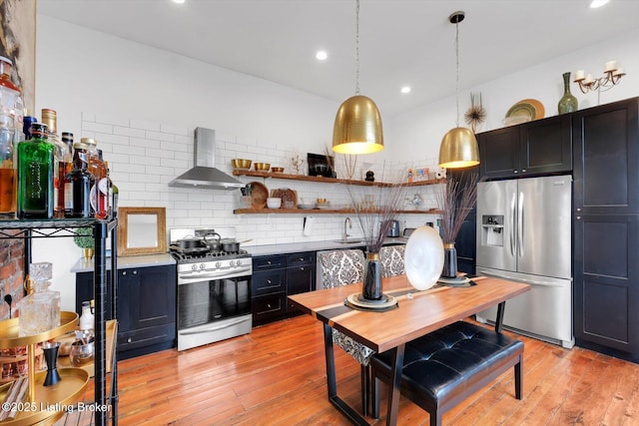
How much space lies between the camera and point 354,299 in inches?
67.1

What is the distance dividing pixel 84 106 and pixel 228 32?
63.4 inches

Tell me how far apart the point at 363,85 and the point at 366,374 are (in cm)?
361

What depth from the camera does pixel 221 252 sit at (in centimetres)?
307

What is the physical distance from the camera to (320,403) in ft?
6.48

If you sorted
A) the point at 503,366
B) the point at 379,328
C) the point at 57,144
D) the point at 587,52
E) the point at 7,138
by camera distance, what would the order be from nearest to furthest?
the point at 7,138, the point at 57,144, the point at 379,328, the point at 503,366, the point at 587,52

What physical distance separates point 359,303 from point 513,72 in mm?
3818

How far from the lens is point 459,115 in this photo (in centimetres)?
422

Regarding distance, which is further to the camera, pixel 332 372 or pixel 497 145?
pixel 497 145

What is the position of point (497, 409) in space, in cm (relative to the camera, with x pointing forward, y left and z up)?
(191, -121, -133)

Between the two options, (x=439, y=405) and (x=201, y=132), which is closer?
(x=439, y=405)

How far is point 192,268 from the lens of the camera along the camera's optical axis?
276 centimetres

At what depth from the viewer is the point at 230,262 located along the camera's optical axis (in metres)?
2.98

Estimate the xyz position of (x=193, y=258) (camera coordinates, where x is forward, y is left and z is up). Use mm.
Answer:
(2799, 1250, -455)

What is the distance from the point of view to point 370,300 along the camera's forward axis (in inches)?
65.2

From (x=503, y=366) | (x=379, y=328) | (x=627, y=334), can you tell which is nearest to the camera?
(x=379, y=328)

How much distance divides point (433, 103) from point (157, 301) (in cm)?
469

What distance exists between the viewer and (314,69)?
358cm

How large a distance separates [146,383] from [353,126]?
2460 mm

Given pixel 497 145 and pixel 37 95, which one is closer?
pixel 37 95

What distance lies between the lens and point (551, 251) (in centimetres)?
287

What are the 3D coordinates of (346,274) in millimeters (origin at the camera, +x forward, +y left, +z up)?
(2303, -224, -504)

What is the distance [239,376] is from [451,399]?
1.63m
